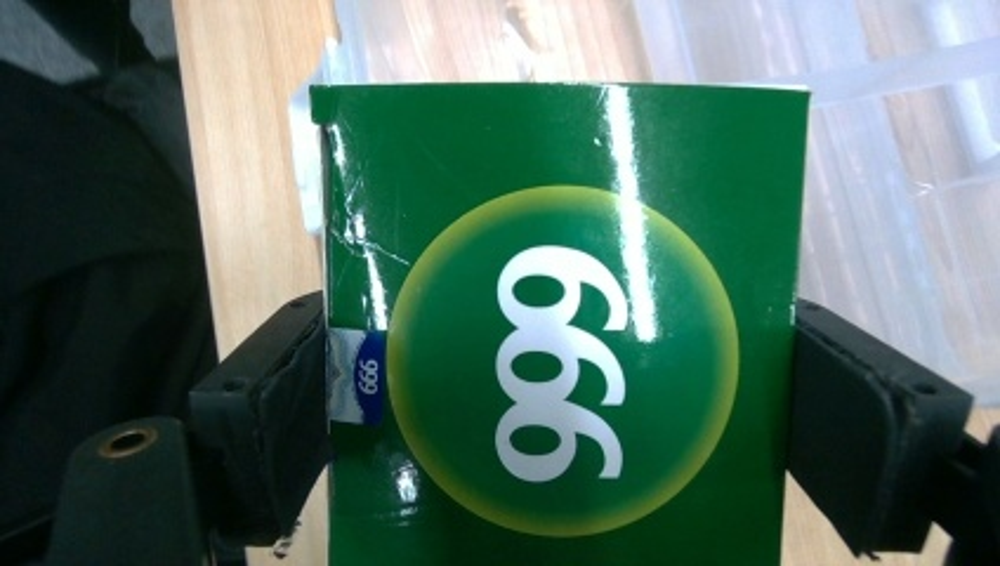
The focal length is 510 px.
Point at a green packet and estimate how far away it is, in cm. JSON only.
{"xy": [560, 237], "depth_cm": 7.8}
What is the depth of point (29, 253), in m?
0.277
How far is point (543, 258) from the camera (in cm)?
7.9
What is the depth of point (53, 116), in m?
0.314
